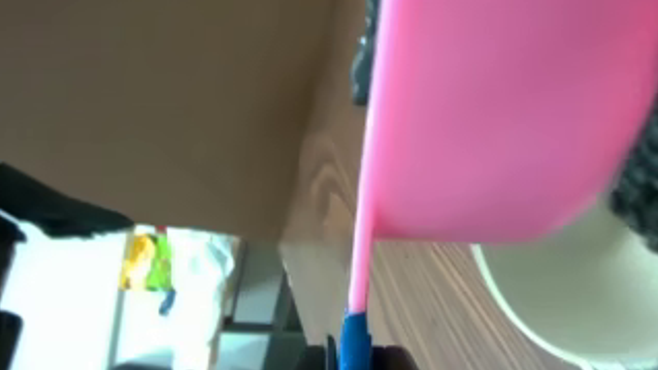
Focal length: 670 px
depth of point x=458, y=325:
481 mm.
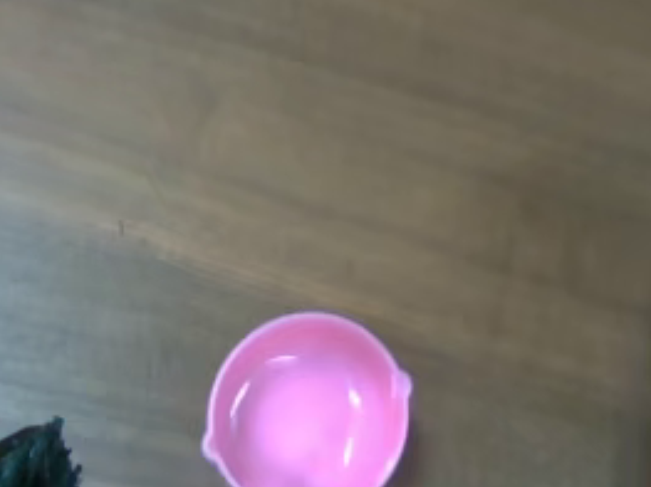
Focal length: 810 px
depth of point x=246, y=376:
312 mm.
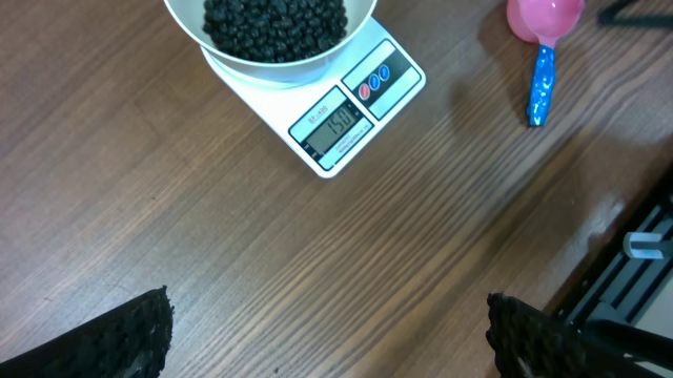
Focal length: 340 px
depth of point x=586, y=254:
362 mm.
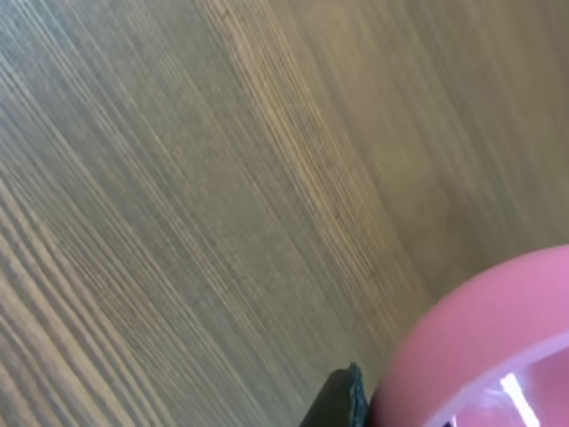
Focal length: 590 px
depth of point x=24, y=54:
265 mm.
